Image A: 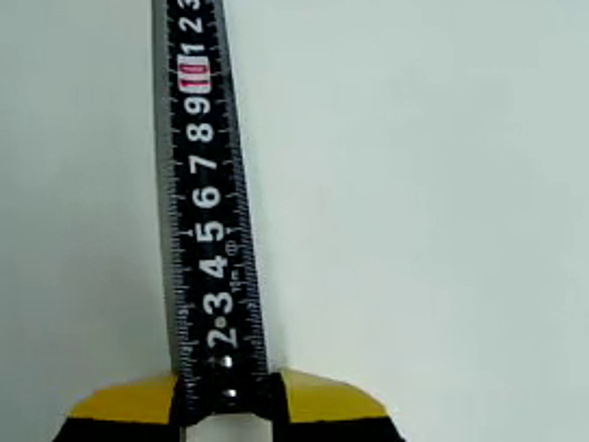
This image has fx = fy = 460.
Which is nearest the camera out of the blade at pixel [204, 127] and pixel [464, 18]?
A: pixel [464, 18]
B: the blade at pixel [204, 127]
B
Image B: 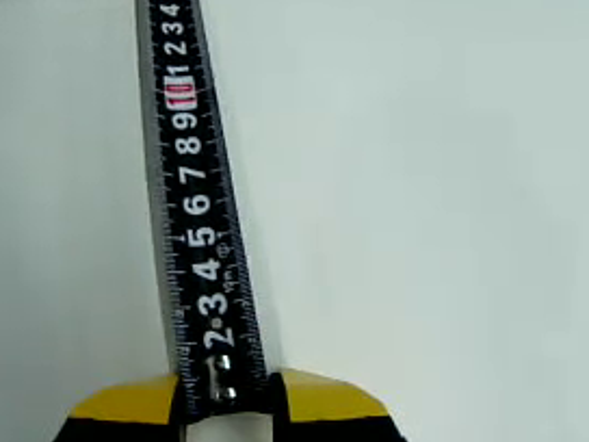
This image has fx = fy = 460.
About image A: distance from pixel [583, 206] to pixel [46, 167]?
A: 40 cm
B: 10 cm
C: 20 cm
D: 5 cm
C
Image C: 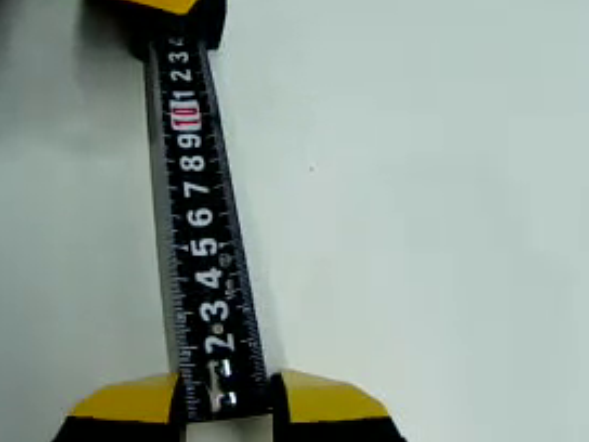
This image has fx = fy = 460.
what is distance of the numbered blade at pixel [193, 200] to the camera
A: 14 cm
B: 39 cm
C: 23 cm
A
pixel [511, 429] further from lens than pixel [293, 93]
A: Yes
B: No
B
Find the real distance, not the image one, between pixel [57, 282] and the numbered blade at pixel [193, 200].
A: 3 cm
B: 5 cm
B
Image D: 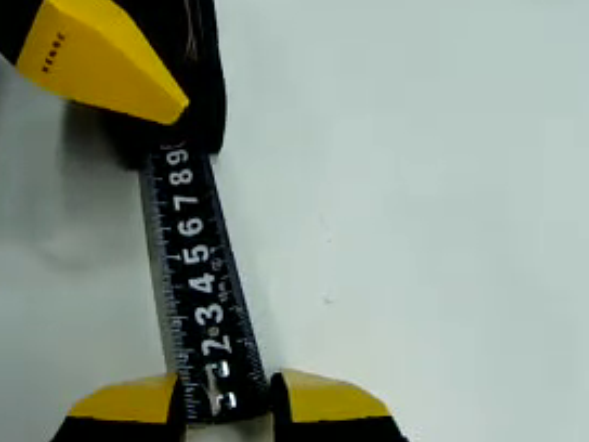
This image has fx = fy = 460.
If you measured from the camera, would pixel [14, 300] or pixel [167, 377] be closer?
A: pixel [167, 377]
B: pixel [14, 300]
A
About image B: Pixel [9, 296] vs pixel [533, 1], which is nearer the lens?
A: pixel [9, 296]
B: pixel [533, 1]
A
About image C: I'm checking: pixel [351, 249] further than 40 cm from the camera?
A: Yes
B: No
B
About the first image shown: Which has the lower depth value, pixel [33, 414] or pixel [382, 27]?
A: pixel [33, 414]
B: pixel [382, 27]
A
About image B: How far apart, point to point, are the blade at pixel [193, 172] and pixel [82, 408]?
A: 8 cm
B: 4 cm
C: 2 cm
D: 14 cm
A
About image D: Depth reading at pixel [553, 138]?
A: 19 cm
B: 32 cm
A
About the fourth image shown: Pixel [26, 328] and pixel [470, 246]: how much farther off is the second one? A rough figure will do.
3 cm.
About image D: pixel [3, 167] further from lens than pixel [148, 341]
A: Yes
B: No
A
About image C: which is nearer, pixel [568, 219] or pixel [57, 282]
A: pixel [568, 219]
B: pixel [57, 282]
B
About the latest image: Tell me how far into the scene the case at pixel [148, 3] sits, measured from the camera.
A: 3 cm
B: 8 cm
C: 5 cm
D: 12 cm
D
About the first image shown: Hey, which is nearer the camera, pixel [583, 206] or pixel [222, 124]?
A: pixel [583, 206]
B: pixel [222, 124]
B
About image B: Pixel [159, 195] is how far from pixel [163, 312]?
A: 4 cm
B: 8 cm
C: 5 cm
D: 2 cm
A
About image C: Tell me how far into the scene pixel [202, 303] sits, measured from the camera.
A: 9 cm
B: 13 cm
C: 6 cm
B
